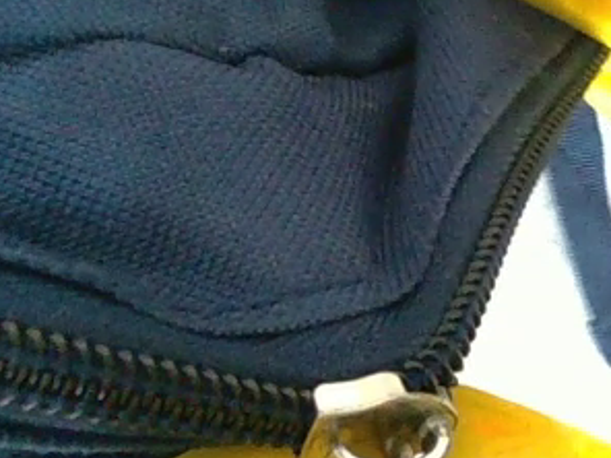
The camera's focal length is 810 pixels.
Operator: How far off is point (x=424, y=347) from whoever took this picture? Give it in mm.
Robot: It's 75mm away.
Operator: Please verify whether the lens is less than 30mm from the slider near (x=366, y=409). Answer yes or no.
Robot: no
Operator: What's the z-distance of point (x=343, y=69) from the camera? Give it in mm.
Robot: The camera is 102mm from point (x=343, y=69).
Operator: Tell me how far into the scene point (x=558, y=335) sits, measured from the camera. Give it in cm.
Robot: Roughly 22.1cm from the viewpoint.
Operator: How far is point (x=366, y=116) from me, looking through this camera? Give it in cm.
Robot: Somewhere near 9.6cm.
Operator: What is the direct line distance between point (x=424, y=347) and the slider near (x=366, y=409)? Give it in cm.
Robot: roughly 0.8cm
